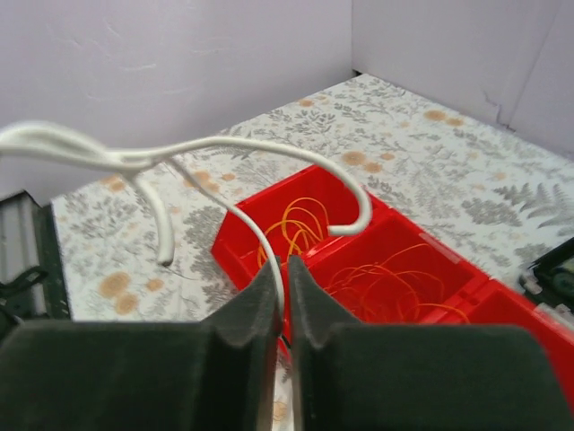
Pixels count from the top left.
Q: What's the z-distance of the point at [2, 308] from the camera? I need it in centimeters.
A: roughly 37.5 centimeters
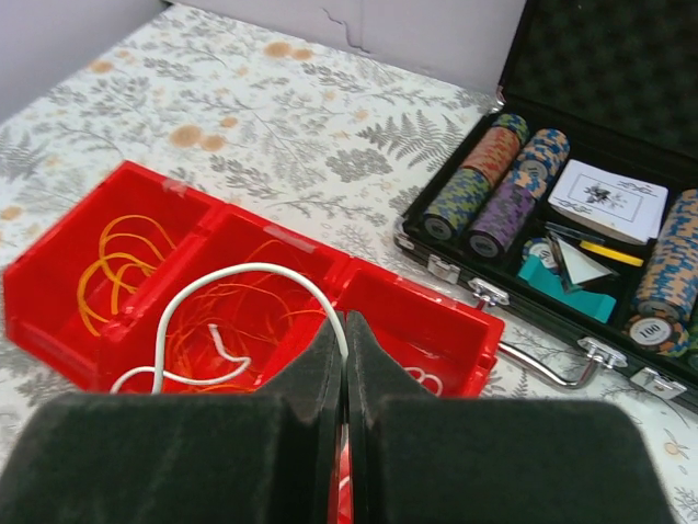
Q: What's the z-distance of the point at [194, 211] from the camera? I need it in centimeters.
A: roughly 37.6 centimeters
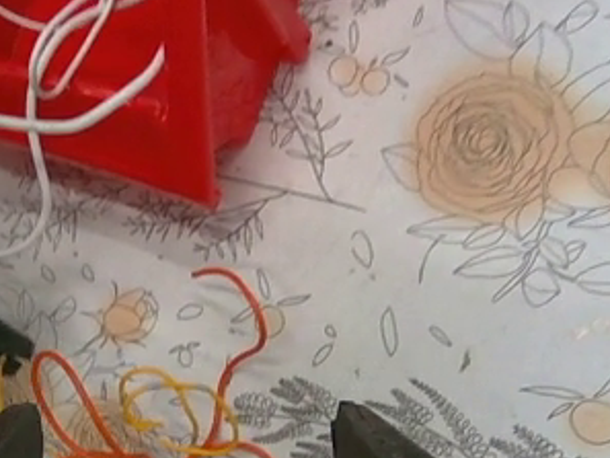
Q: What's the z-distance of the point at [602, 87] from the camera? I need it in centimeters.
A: roughly 22.5 centimeters
